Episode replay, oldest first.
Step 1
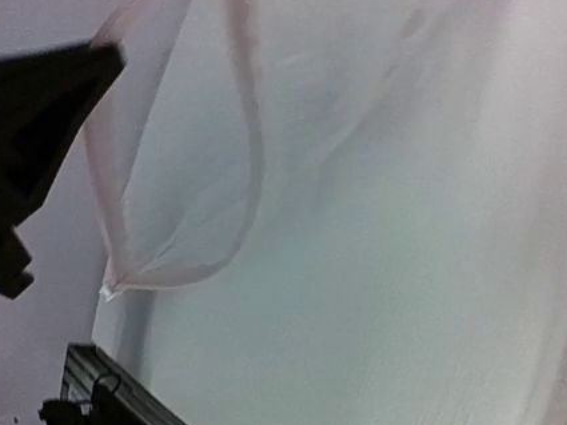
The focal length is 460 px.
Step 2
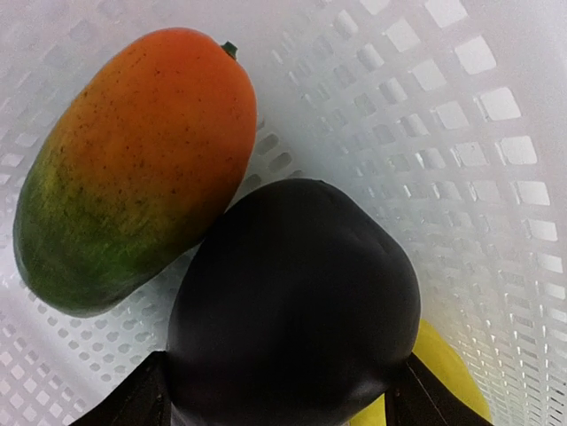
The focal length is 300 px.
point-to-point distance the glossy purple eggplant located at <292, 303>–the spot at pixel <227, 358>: 23 millimeters.
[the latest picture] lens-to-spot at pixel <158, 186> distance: 70 millimeters.
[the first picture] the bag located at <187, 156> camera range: 626 millimeters.
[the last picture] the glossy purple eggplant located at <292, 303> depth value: 71 millimeters.
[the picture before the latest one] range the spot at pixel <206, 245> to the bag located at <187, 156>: 141 millimeters.
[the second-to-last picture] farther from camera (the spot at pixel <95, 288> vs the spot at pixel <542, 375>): The spot at pixel <95, 288>.
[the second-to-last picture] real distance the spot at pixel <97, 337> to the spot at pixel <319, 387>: 446 millimeters.
